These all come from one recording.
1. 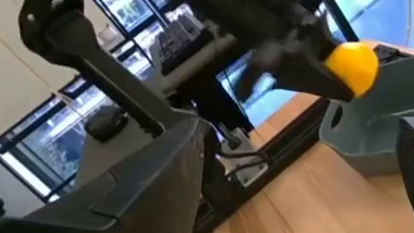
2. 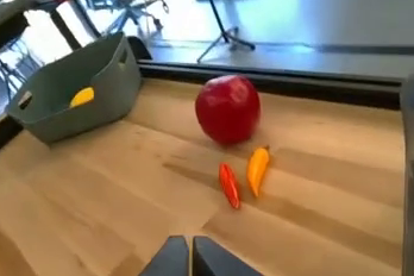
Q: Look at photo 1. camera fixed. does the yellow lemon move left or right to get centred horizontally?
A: left
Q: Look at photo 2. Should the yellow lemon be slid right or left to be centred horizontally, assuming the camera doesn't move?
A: right
